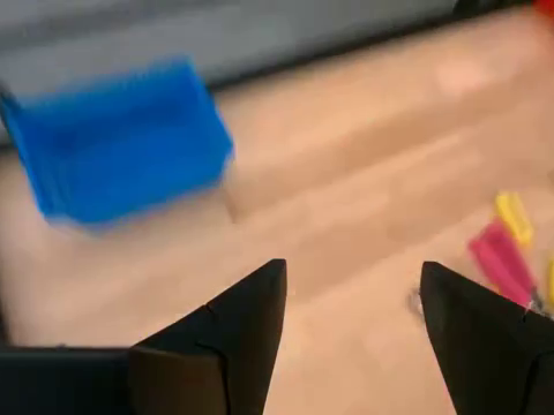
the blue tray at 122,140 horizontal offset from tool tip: left: 20.2 centimeters
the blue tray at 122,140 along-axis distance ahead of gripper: 26.9 centimeters
